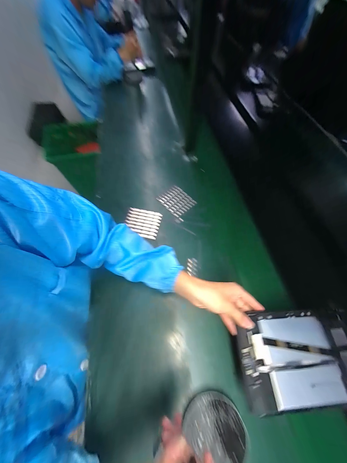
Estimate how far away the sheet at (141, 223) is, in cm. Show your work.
Endpoints: (125, 217), (159, 227)
Real size ≈ 11.2 cm
Size in pixels = √((159 − 125)² + (227 − 217)²) = 35 px
Focal length ≈ 160 px
Depth = focal length × real size ÷ size in pixels = 160 × 11.2 ÷ 35 = 51.2 cm
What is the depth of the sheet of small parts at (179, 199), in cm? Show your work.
Endpoints: (167, 190), (188, 211)
Real size ≈ 10.3 cm
Size in pixels = √((188 − 167)² + (211 − 190)²) = 30 px
Depth = focal length × real size ÷ size in pixels = 160 × 10.3 ÷ 30 = 54.9 cm
